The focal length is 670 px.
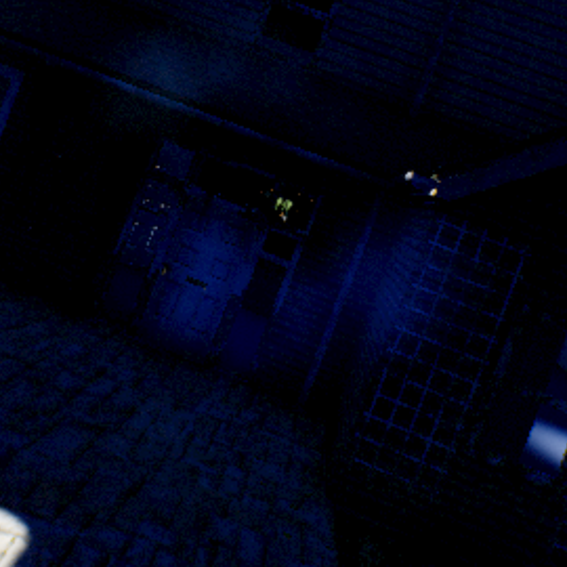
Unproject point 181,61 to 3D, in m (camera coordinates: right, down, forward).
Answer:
(-1.37, -2.99, 8.63)

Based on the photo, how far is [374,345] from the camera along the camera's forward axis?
7760 millimetres

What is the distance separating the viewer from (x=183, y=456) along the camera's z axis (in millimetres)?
6909

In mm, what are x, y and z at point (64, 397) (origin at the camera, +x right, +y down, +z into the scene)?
(-2245, 1118, 7060)

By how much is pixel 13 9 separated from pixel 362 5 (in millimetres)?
4826

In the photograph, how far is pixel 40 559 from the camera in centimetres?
471

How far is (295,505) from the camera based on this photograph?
6905 millimetres

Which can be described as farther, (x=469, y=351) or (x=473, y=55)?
(x=473, y=55)

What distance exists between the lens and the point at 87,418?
22.4ft

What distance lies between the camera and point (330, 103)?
881 centimetres

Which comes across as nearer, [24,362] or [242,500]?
[242,500]

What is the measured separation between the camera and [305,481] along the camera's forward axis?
7513 mm

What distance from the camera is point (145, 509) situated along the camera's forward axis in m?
5.74

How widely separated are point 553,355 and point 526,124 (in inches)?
135

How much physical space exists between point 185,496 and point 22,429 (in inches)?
61.0

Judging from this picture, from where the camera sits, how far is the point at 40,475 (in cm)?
557

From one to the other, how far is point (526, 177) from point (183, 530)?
4.56 meters

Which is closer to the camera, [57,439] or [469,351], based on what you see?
[57,439]

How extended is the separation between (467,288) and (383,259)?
8.45 feet

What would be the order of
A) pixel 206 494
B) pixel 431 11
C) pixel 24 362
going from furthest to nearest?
pixel 431 11
pixel 24 362
pixel 206 494

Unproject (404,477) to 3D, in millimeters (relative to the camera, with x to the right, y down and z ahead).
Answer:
(1205, 1891, 7269)

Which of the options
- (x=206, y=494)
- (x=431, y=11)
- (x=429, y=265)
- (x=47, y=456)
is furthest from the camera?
(x=431, y=11)

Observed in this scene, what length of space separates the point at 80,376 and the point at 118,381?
1.60 feet
